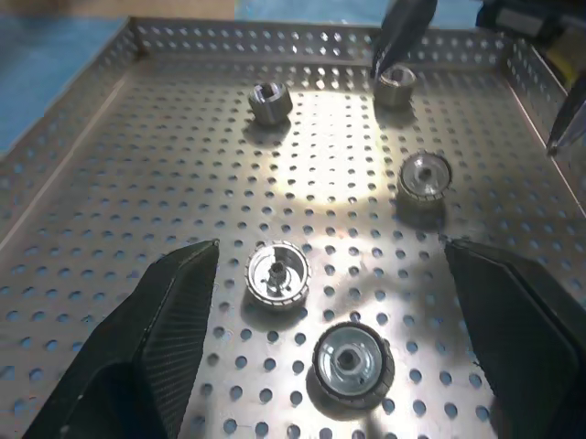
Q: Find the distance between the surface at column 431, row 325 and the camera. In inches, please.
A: 7.6 in
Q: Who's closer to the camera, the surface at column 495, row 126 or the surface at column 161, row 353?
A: the surface at column 161, row 353
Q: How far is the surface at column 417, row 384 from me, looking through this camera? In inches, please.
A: 6.9 in
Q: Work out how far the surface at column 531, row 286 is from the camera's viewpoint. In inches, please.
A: 2.7 in
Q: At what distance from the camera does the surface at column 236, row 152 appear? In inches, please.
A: 11.3 in
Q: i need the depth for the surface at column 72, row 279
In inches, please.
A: 8.4 in
